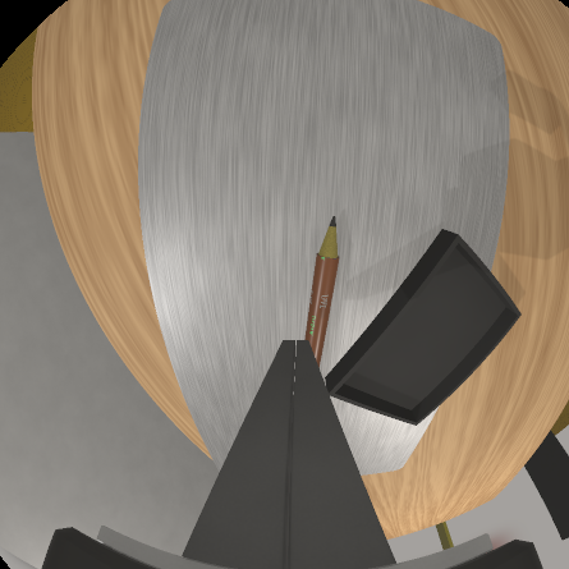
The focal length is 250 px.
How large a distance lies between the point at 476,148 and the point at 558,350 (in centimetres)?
30.2

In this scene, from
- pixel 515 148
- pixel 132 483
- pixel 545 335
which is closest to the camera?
pixel 515 148

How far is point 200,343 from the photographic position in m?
0.177

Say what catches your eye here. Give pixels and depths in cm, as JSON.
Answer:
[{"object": "tray", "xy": [426, 335], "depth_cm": 16.3}, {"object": "marker", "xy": [322, 290], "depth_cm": 14.3}]

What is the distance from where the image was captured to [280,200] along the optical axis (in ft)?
0.456

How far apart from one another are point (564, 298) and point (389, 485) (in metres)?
0.375

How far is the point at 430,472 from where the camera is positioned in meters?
0.265

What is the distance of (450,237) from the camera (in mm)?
125

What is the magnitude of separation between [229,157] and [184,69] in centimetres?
7.6

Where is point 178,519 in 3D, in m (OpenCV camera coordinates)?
(-0.303, 0.582, 0.385)

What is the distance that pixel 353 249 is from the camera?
14.7cm

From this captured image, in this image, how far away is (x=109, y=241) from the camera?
154 mm

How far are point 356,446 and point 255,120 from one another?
30.7 cm

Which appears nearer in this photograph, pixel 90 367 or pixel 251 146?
pixel 251 146

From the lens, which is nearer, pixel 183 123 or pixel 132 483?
pixel 183 123

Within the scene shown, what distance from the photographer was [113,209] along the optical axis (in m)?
0.145

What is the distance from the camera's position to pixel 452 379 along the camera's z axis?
0.171 meters

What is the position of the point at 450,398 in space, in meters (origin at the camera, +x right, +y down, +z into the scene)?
(0.173, 0.117, 0.197)
